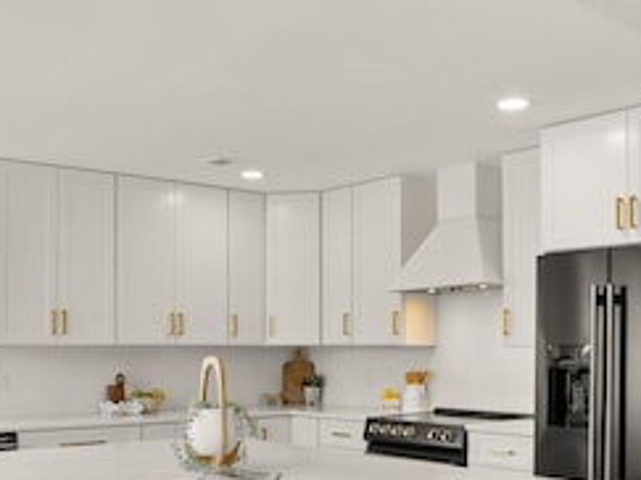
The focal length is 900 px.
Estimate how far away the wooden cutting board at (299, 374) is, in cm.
659.0
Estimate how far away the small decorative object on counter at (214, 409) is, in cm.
288.5
